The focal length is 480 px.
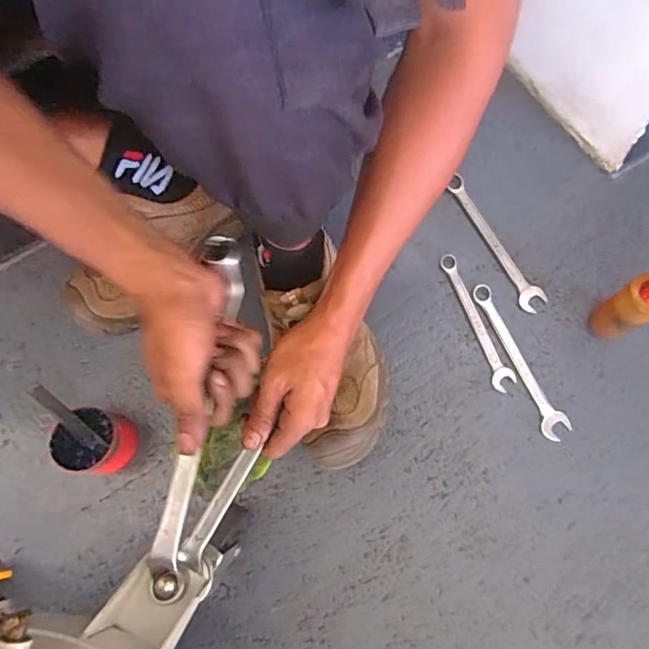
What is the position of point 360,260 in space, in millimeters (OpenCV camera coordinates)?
(34, -54, 409)

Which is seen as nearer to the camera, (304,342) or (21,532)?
(304,342)

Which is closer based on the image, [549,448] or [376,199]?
[376,199]

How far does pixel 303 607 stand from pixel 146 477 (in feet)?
0.716

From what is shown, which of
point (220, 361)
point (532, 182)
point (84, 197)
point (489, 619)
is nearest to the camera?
point (84, 197)

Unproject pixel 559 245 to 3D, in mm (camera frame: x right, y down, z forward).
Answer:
(291, -97, 560)

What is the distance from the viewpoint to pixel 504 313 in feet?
1.796

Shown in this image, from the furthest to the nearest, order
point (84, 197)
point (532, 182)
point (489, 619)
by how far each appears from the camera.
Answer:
point (532, 182), point (489, 619), point (84, 197)

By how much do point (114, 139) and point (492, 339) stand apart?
1.408 ft

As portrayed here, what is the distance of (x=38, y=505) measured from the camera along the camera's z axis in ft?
1.811

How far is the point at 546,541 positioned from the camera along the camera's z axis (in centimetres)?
46.8

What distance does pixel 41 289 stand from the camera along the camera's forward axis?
64.4 cm

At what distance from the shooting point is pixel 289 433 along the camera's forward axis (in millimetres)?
433

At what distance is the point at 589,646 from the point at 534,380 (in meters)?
0.274

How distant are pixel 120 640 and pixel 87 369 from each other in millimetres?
308

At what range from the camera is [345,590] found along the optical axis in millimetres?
483

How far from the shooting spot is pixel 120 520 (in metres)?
0.537

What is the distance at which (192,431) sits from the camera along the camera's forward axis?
0.396 meters

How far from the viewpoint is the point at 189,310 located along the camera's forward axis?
0.391 m

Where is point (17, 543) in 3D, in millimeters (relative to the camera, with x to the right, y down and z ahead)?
(-311, 228, 542)

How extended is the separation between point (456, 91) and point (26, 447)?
56.6 centimetres

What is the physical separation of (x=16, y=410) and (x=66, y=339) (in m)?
0.092

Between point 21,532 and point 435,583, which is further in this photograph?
point 21,532
